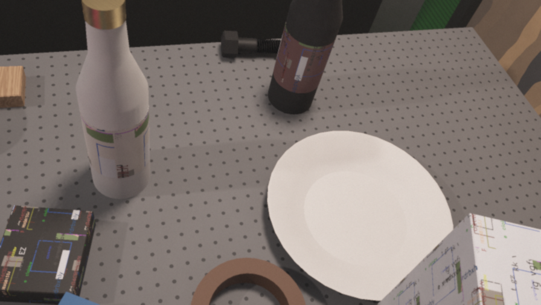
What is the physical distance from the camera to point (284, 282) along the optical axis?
1.545 ft

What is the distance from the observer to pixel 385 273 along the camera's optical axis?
0.513 meters

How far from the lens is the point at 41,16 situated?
889 mm

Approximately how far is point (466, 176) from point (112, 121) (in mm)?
439

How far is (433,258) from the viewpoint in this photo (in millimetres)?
371

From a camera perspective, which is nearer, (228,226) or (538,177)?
(228,226)

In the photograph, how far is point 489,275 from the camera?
0.304m

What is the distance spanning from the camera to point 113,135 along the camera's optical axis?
43.3 centimetres

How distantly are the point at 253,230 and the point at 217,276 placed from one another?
0.078 meters

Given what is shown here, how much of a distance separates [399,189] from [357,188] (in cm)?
5.1

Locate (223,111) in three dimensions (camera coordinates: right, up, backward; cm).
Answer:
(-5.9, 5.2, -61.6)

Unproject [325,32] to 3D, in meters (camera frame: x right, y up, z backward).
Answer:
(0.059, 0.129, -0.529)

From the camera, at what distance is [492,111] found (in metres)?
0.708

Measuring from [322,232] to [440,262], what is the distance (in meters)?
0.190

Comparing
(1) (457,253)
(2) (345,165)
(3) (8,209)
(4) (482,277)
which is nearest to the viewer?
(4) (482,277)

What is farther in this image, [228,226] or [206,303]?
[228,226]

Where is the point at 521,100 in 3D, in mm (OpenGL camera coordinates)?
(374, 78, -735)

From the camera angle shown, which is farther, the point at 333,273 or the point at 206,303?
the point at 333,273

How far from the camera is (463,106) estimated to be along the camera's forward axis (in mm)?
703

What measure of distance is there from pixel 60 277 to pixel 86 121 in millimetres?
138

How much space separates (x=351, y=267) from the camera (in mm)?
513

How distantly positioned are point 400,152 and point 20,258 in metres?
0.422

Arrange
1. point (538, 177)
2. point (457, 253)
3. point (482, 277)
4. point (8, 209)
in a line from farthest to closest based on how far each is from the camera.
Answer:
point (538, 177) → point (8, 209) → point (457, 253) → point (482, 277)
